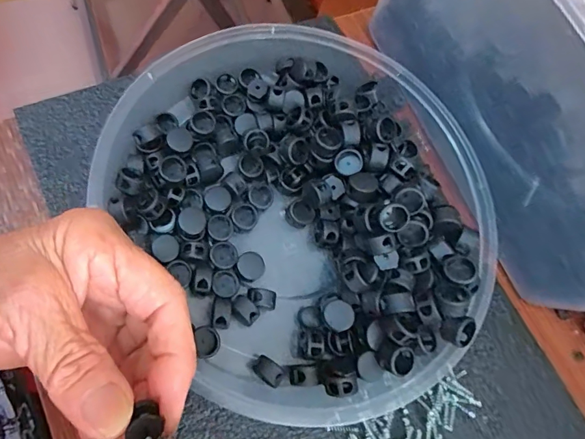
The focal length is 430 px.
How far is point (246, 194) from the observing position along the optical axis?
27.4 centimetres

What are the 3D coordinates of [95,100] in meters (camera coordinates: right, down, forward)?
(-0.134, -0.081, 0.271)

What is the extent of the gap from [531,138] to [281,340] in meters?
0.180

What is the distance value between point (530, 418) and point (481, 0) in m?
0.248

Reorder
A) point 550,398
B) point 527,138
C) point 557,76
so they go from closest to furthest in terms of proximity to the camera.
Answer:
point 557,76 → point 527,138 → point 550,398

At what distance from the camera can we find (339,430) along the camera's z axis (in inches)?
10.31

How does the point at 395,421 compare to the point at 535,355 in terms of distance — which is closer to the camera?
the point at 395,421

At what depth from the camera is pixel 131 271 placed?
6.17 inches

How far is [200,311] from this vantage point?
0.249 metres

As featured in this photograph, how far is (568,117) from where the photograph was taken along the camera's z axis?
24.7 centimetres

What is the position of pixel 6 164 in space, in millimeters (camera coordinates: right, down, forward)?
(-186, -35, 251)

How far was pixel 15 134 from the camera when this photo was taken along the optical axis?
0.843ft

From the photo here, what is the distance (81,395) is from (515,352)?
267mm

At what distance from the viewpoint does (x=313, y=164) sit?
0.281 metres

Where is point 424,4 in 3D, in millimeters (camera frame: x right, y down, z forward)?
(84, -143, 303)

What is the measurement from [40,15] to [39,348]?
41.25 inches

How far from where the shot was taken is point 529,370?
12.14 inches

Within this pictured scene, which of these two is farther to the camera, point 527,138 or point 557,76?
point 527,138

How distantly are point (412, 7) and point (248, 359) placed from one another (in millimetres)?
257

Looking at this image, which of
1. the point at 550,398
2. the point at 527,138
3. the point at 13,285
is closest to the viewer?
the point at 13,285

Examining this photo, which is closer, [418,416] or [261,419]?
[261,419]

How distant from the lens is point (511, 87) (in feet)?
0.867

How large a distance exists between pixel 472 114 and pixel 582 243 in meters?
0.092
